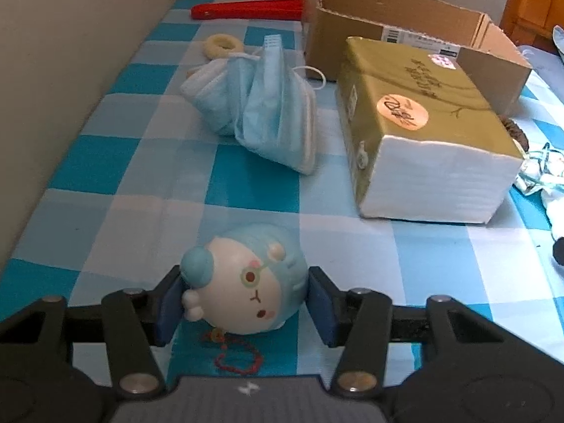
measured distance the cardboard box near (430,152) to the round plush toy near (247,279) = 11.7 centimetres
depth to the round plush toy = 12.5 centimetres
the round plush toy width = 4.5 centimetres
